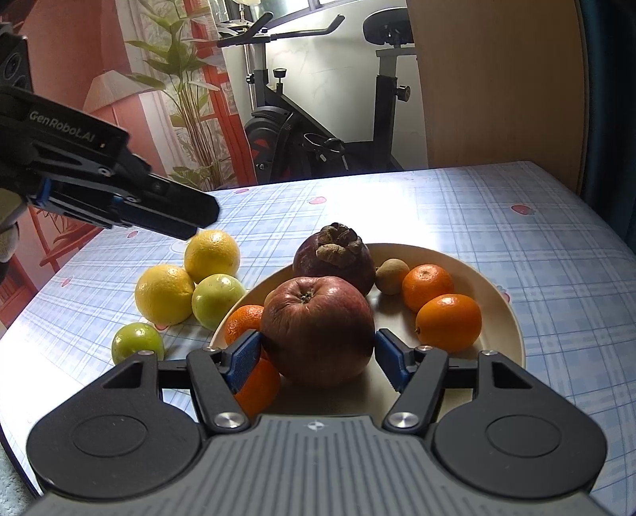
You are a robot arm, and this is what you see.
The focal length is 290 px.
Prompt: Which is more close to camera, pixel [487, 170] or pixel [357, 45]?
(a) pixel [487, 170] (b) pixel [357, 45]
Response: a

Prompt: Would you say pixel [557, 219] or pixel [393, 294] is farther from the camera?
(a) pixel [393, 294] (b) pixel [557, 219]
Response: b

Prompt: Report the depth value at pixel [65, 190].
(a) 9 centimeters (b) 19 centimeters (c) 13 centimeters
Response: c

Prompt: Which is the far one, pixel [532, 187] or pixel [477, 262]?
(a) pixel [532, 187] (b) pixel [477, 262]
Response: a

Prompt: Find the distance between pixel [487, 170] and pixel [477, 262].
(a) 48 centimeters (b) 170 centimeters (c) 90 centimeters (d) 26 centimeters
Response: d

